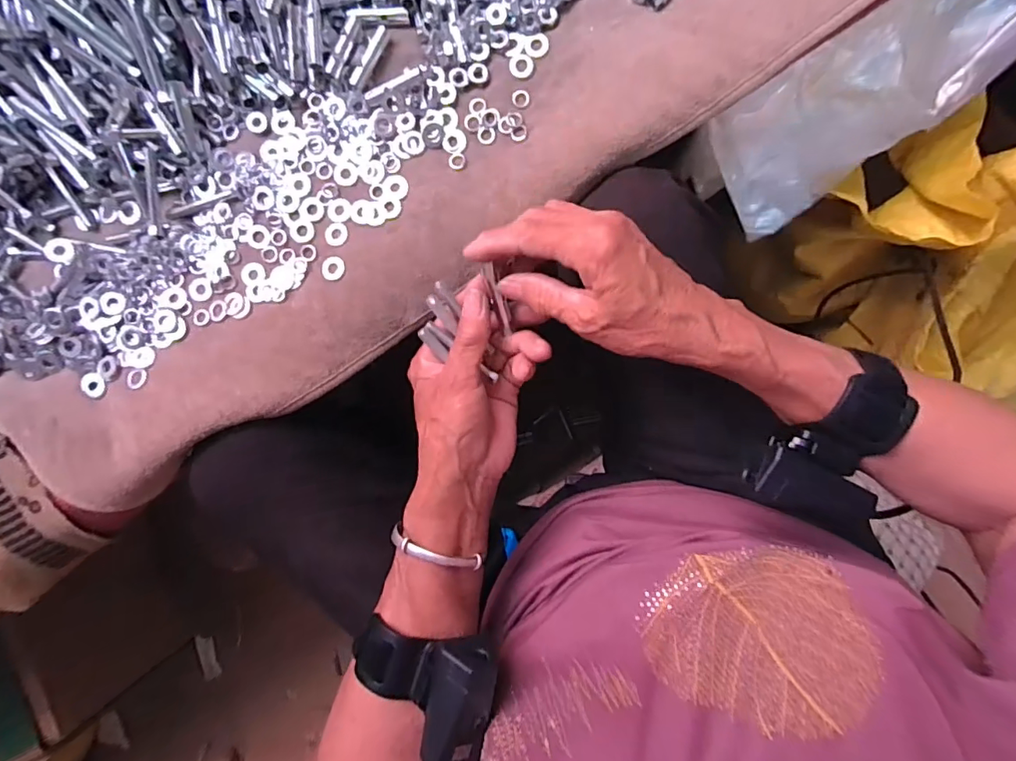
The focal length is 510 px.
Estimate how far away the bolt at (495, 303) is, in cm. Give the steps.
Edge pixels: (485, 263), (510, 335)
True size ≈ 4.8 cm
Apparent size = √((510 - 485)² + (335 - 263)²) = 76 px
Depth = focal length × true size / apparent size = 510 × 4.8 / 76 = 32.2 cm
